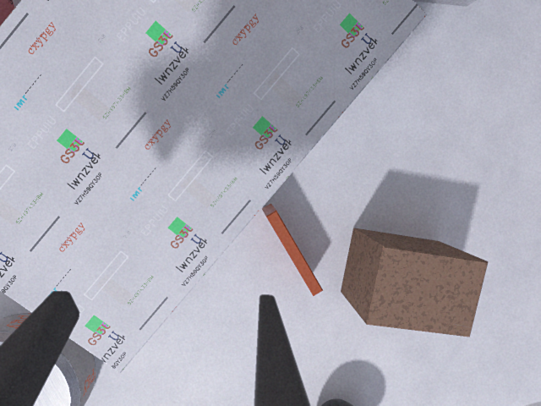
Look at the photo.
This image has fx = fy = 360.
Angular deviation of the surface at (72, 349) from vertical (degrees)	0
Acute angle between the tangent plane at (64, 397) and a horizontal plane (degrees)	0
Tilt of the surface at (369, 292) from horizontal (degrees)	88
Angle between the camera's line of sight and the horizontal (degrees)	80
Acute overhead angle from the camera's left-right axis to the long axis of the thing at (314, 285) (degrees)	60
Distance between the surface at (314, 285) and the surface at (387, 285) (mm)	45
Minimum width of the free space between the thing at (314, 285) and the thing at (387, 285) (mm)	23
